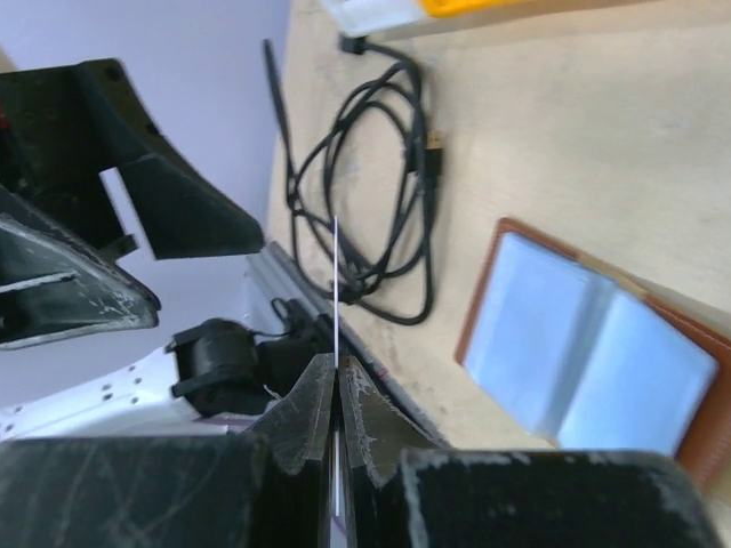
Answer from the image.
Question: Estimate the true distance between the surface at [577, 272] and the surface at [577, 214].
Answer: 3.3 centimeters

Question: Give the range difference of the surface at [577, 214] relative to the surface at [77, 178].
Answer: 3.6 centimeters

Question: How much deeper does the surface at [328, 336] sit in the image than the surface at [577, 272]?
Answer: 27.5 centimeters

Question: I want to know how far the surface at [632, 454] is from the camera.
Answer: 3.4 centimeters

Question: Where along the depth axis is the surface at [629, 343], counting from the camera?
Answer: 22.5 centimeters

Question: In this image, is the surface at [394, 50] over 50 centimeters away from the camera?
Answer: no

